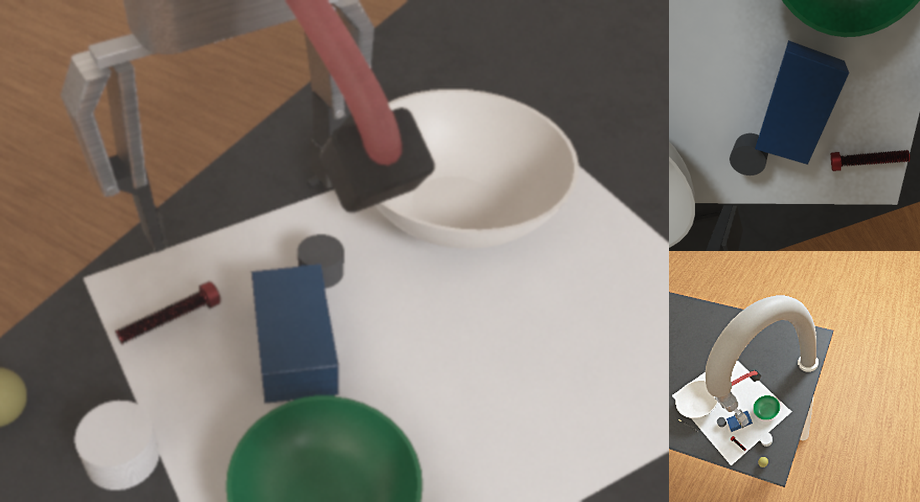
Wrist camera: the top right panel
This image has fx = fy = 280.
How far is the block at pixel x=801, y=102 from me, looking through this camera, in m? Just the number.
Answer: 0.216
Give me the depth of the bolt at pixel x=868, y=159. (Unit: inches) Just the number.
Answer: 10.3
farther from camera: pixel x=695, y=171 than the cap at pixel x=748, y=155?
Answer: Yes.
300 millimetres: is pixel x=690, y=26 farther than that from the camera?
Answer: No.
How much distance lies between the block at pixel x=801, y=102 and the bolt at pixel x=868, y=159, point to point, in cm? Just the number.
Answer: 9.5
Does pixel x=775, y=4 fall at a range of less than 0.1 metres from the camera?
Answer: No.
